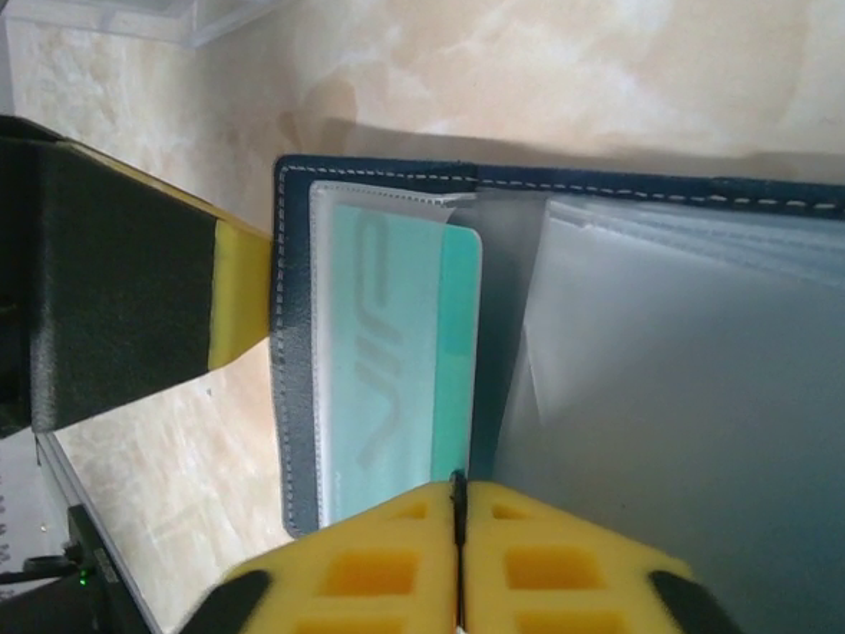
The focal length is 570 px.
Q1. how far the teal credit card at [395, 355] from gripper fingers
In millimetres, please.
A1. 34mm

